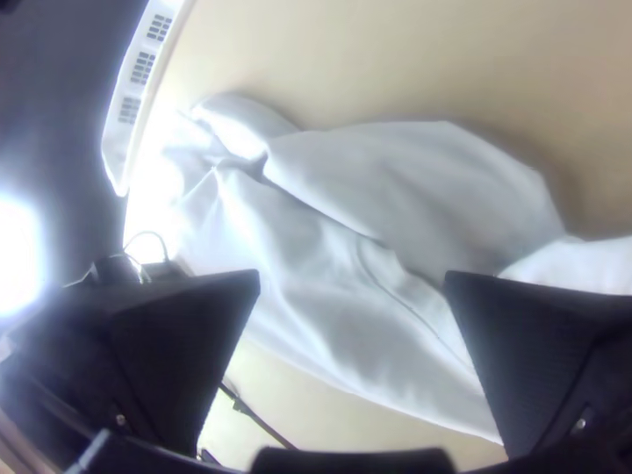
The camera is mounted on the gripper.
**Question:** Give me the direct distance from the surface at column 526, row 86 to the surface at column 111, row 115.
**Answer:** 102.2cm

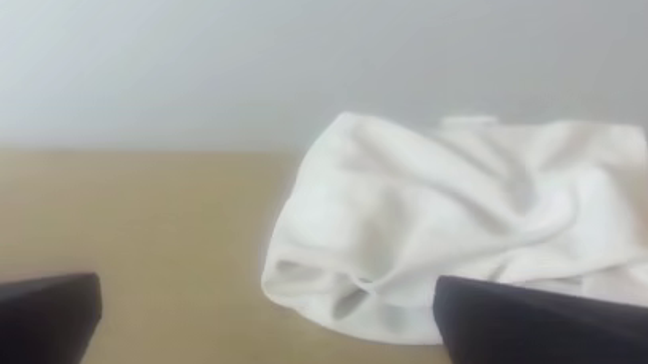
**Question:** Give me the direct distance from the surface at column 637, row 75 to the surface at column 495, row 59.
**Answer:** 23.2cm

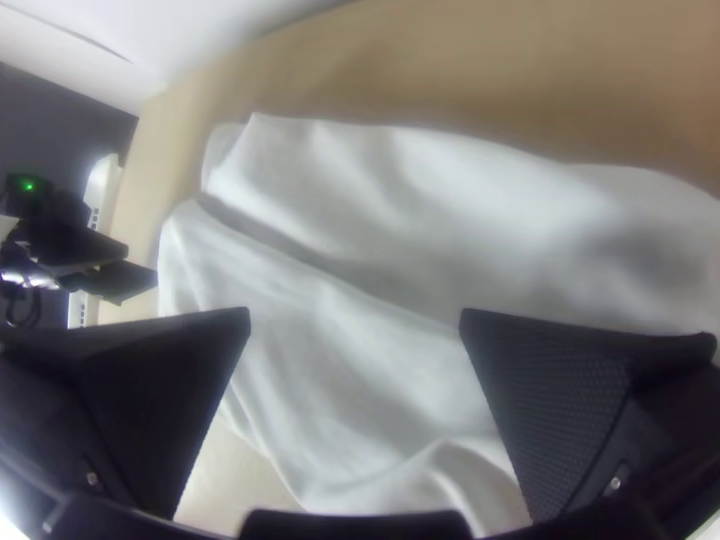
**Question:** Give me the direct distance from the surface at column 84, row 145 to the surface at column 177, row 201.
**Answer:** 131.8cm

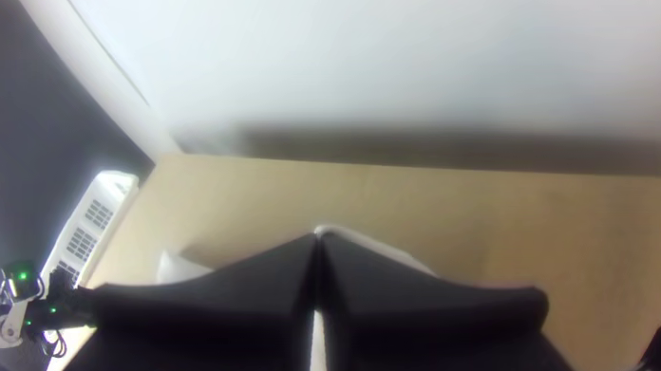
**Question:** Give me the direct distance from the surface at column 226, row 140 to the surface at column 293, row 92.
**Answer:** 45.1cm

